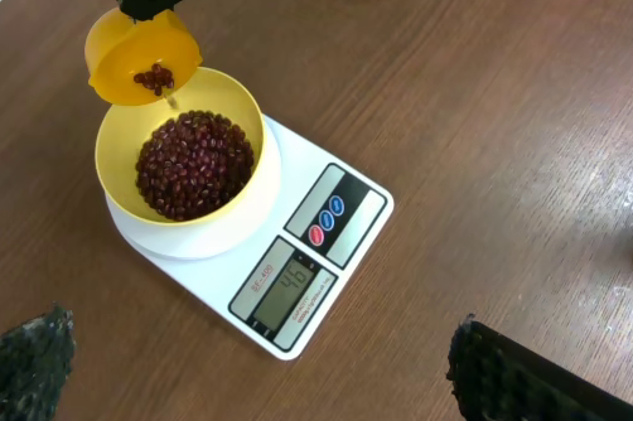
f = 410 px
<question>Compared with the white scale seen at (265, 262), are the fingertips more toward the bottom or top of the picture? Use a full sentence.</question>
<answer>The fingertips are nearer the bottom of the picture than the white scale seen at (265, 262).</answer>
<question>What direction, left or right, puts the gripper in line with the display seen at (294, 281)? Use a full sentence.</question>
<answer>With respect to the fingers, the display seen at (294, 281) is located on the right.</answer>
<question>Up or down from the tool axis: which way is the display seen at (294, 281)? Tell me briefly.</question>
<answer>It's down.</answer>
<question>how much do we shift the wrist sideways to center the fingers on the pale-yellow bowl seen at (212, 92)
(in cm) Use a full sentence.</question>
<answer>For the fingers to line up with the pale-yellow bowl seen at (212, 92), the hand should shift 4.2 cm to the left.</answer>
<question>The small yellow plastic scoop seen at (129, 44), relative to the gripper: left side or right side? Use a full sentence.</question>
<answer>Aligning the TCP with the small yellow plastic scoop seen at (129, 44) requires a shift to the left.</answer>
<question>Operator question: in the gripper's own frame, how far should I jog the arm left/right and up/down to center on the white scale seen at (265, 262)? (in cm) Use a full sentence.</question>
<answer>The gripper should go 0.2 cm to the left and 11.1 cm down.</answer>
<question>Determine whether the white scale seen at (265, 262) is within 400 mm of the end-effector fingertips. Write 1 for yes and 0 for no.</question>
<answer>1</answer>
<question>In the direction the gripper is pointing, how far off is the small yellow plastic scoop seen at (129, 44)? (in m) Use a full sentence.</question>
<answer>The small yellow plastic scoop seen at (129, 44) lies ahead of the gripper tips, along the gripper axis, by 0.160 m.</answer>
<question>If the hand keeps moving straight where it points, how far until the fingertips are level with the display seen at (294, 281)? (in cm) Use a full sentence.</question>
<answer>The gripper's remaining advance to be level with the display seen at (294, 281) is 17.8 cm.</answer>
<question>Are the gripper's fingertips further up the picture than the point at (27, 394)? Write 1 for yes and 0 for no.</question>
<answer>1.</answer>
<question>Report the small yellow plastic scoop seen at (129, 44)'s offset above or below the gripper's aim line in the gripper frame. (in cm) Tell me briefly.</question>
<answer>It's 4.9 cm up in the gripper's frame.</answer>
